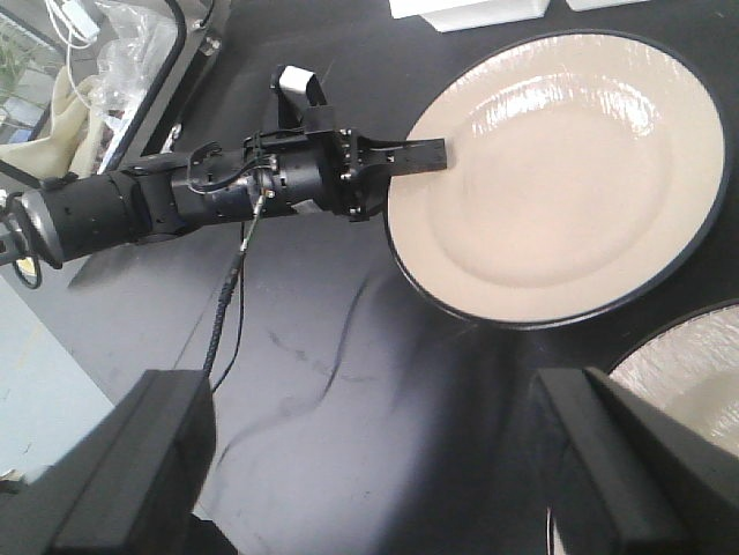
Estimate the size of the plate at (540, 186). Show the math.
Physical size: about 21.8 cm
Edges: (394, 249), (717, 111)
Size in the image = sqrt((717 - 394)^2 + (249 - 111)^2) = 351 px
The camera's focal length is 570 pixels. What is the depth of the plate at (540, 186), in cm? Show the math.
Depth = focal length * physical size / size in the image = 570 * 21.8 / 351 = 35.4 cm
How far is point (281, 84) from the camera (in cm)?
38.6
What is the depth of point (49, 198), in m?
0.393
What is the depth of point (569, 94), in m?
0.407
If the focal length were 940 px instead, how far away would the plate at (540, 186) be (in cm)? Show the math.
Depth = focal length * physical size / size in the image = 940 * 21.8 / 351 = 58.4 cm
